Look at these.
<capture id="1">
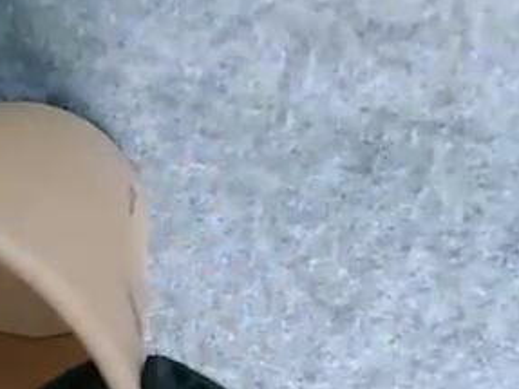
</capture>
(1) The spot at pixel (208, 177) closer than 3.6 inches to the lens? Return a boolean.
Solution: False
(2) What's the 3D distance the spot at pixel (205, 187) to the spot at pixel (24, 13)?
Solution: 2.1 inches
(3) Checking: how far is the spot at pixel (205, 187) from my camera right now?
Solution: 7.1 inches
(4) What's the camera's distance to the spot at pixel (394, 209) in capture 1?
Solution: 7.3 inches
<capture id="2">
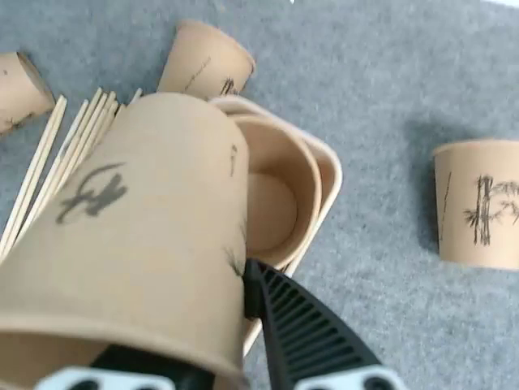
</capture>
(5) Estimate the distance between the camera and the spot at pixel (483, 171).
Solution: 10.2 inches
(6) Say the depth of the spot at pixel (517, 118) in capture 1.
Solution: 7.2 inches
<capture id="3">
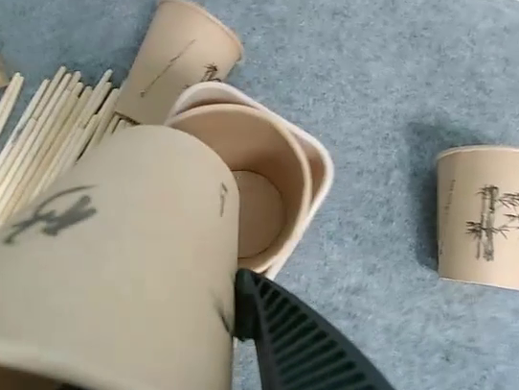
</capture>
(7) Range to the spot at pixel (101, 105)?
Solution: 13.9 inches
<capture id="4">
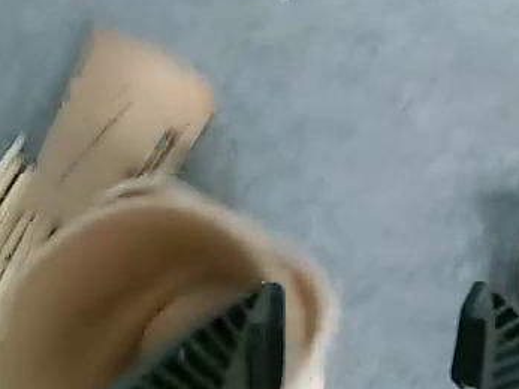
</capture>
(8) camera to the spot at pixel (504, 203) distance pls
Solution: 13.5 inches
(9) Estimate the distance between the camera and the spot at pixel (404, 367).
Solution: 12.6 inches
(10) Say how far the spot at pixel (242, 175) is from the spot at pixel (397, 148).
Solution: 3.3 inches
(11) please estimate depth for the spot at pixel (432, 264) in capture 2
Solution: 12.1 inches
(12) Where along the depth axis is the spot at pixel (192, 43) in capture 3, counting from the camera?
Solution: 11.6 inches
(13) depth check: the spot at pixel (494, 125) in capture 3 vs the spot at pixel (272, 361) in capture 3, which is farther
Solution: The spot at pixel (494, 125) in capture 3
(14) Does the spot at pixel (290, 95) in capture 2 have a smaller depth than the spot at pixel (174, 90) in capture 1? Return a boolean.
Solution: False
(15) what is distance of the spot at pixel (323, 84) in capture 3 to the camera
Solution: 14.1 inches
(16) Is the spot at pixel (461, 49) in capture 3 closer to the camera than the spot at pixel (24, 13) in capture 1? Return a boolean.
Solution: False
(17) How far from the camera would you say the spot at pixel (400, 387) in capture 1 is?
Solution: 7.8 inches
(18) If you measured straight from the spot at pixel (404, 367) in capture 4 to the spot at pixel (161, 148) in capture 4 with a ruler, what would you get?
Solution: 6.1 inches
